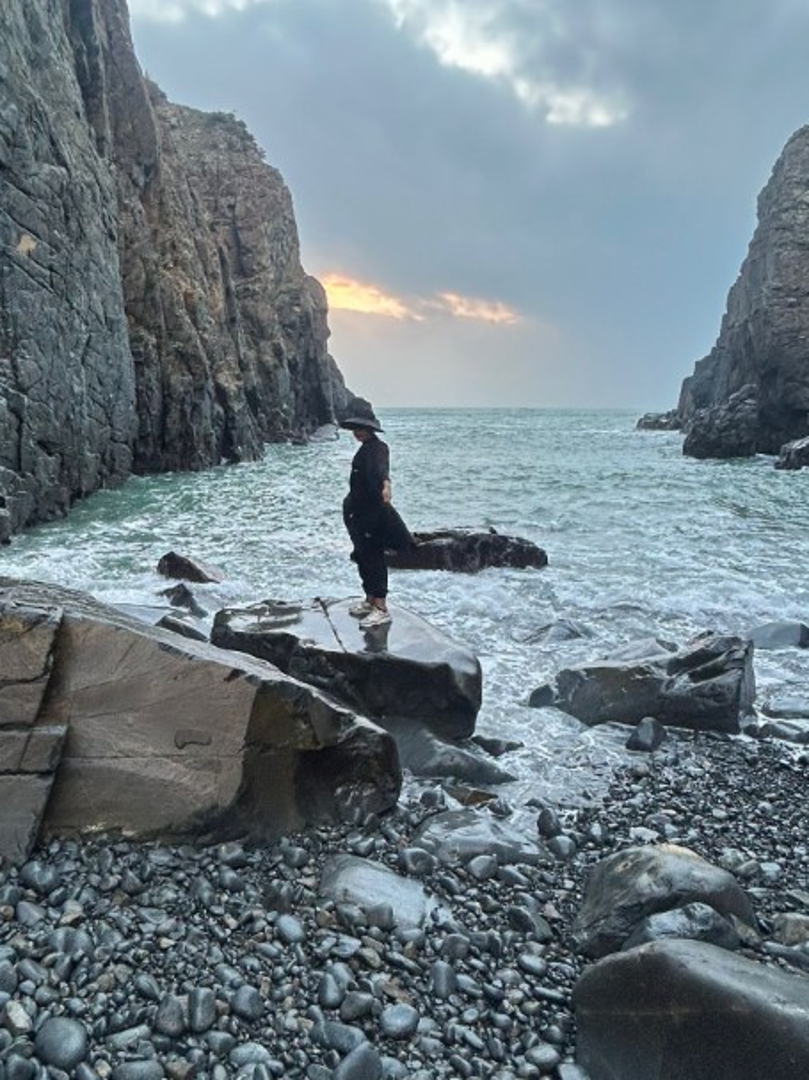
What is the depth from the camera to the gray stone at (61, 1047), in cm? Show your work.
Edges: (62, 1016), (62, 1070)
Actual size across the line of sight ≈ 21.2 cm
Apparent size = 1070 − 1016 = 54 px
Focal length ≈ 680 px
Distance = focal length × actual size / apparent size = 680 × 21.2 / 54 = 267.0 cm
